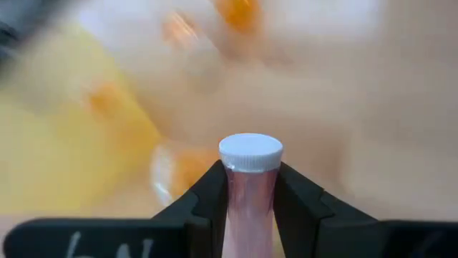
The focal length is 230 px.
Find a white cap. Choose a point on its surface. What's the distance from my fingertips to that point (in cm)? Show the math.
Where the fingertips would meet: pixel (251, 168), depth ≈ 10.9 cm
White cap: pixel (250, 150), depth ≈ 9.5 cm
Ahead = object depth - fingertip depth = 9.5 - 10.9 = -1.4 cm
Right of the fingertips ≈ -0.1 cm
Down from the fingertips ≈ -1.0 cm
Straight-line distance = sqrt(ahead^2 + right^2 + down^2) = sqrt((-1.4)^2 + (-0.1)^2 + (-1.0)^2) = 1.7 cm
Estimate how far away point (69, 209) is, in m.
0.22
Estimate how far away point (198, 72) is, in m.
0.23
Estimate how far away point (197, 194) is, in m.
0.07
